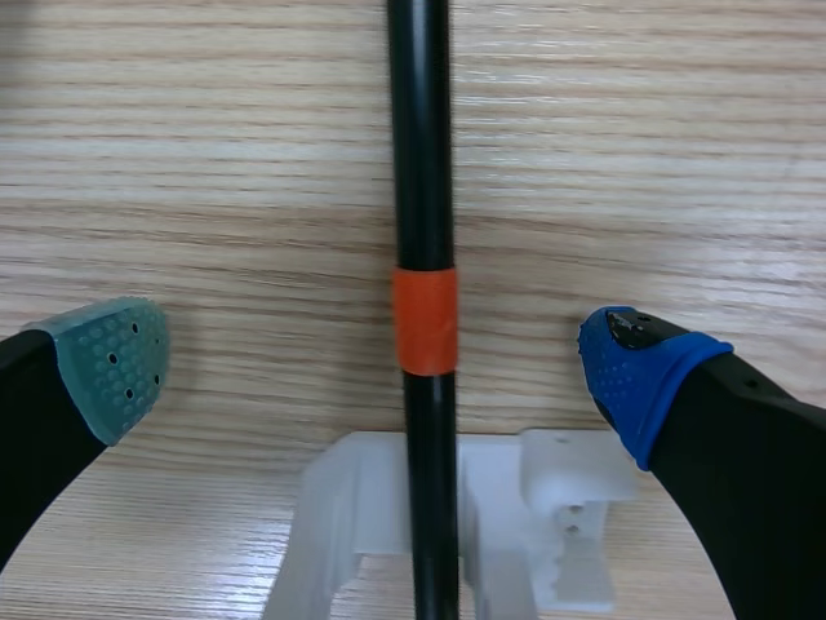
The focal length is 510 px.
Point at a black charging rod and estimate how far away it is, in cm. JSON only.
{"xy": [422, 194], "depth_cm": 9.2}
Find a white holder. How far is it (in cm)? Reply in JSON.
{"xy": [497, 517], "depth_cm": 12.3}
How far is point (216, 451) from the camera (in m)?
0.15
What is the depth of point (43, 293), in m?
0.13
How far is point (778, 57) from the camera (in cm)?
10.4
